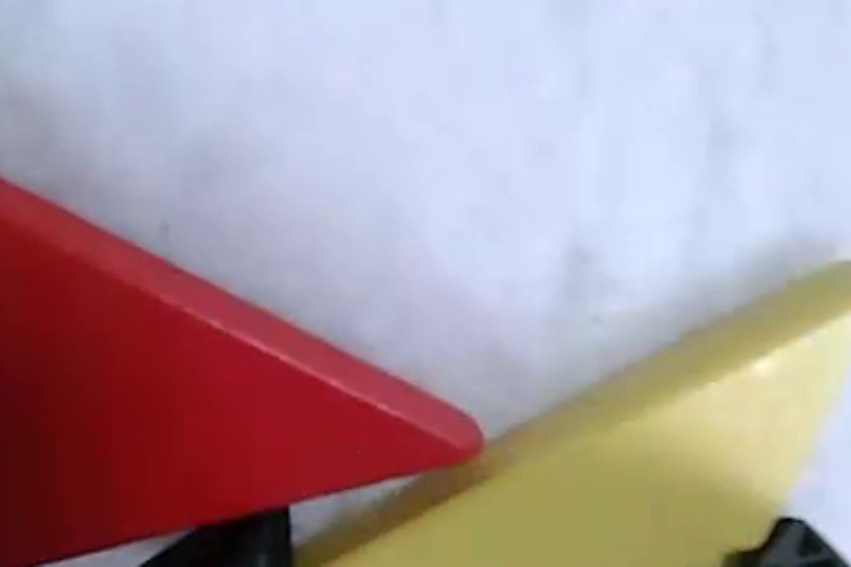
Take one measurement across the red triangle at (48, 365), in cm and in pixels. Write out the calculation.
Physical span: about 4.1 cm
Edge pixels: (2, 182), (94, 548)
Apparent span = sqrt((94 - 2)^2 + (548 - 182)^2) = 377 px
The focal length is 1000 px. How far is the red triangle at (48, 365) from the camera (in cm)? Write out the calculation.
Distance from the camera = focal length * physical span / apparent span = 1000 * 4.1 / 377 = 10.9 cm
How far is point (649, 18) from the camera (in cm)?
9.9
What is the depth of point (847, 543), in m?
0.122
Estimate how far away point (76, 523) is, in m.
0.113
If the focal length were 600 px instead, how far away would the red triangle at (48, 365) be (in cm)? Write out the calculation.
Distance from the camera = focal length * physical span / apparent span = 600 * 4.1 / 377 = 6.5 cm
